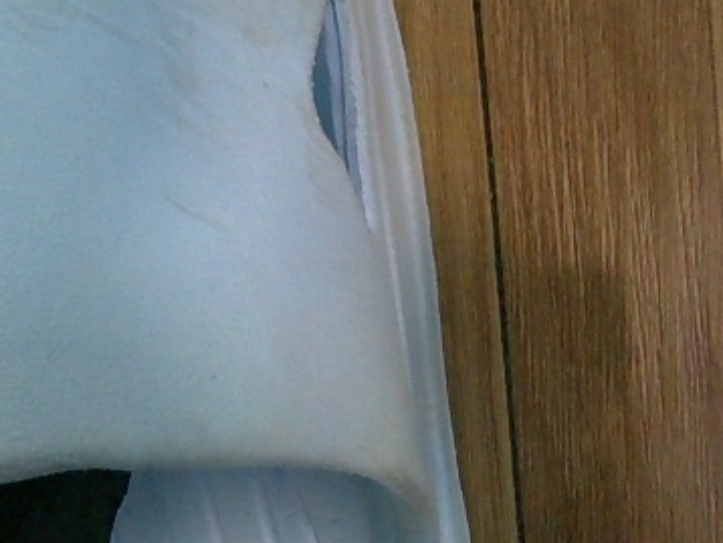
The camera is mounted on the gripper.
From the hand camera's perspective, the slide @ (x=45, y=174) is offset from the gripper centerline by 3.5 centimetres up.
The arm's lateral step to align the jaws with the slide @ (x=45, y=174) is 4.0 centimetres left.
